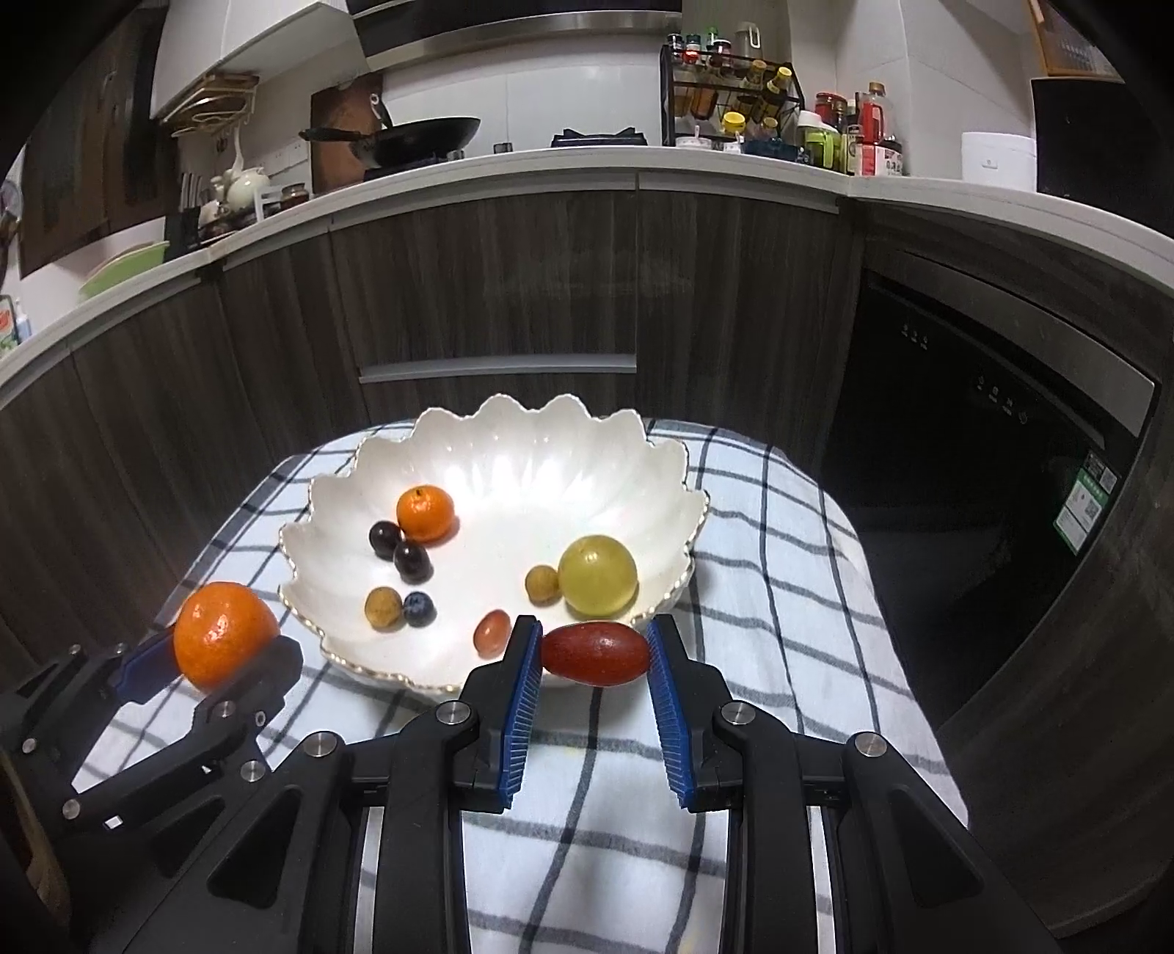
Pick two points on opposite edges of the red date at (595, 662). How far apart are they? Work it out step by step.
Physical span ~ 1.7 cm
Edge pixels: (595, 621), (595, 687)
Span in the image = 687 - 621 = 66 px
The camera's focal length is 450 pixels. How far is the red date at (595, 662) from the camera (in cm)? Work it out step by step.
Distance = focal length * physical span / span in the image = 450 * 1.7 / 66 = 11.6 cm
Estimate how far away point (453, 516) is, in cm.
33.4
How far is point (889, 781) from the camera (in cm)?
5.3
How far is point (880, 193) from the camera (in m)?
0.449
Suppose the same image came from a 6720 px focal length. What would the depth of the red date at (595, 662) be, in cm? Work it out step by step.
Distance = focal length * physical span / span in the image = 6720 * 1.7 / 66 = 173.1 cm
